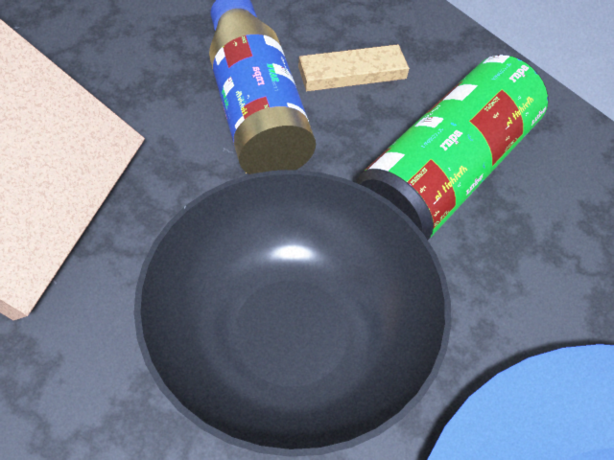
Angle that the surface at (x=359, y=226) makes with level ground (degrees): 57 deg
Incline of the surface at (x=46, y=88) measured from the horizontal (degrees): 41 deg
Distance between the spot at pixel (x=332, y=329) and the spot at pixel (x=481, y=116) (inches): 6 inches
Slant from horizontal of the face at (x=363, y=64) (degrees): 0 deg
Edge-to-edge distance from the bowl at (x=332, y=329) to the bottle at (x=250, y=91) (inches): 1 inch
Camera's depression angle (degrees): 57 deg
